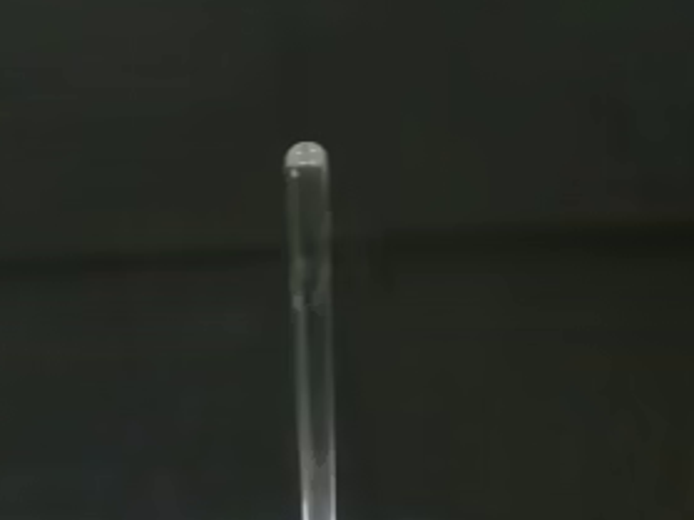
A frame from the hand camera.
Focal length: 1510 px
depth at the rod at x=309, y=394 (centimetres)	33
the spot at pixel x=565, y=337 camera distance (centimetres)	59
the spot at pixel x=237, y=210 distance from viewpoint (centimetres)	63
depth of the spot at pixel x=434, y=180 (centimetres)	65
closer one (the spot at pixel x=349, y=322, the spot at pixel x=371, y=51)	spot at pixel x=349, y=322
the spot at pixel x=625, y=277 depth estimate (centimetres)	62
